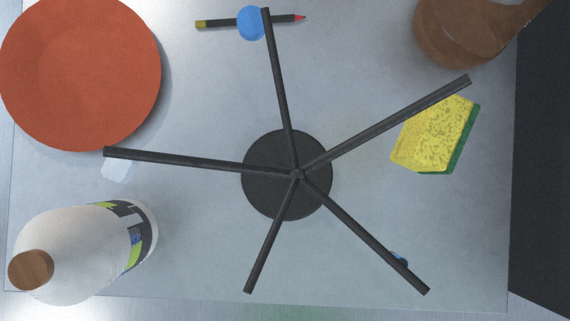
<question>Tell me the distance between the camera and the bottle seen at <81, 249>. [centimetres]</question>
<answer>50 centimeters</answer>
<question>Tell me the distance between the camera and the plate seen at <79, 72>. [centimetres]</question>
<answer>76 centimeters</answer>
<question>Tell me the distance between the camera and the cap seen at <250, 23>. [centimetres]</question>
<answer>53 centimeters</answer>
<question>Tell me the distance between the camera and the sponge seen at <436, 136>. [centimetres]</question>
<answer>52 centimeters</answer>
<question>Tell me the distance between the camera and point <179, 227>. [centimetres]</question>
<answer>77 centimeters</answer>
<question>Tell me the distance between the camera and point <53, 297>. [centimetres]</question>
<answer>51 centimeters</answer>
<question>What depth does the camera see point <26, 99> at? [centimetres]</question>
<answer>75 centimeters</answer>
